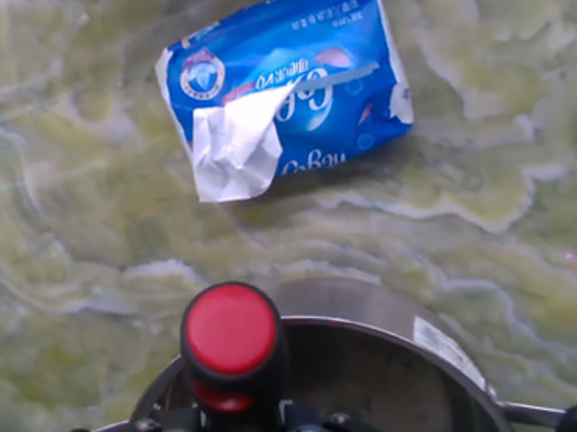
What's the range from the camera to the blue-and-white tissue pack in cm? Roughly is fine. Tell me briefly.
42 centimeters, roughly.

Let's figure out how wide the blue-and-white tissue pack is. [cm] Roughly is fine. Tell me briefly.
Maybe 14 centimeters.

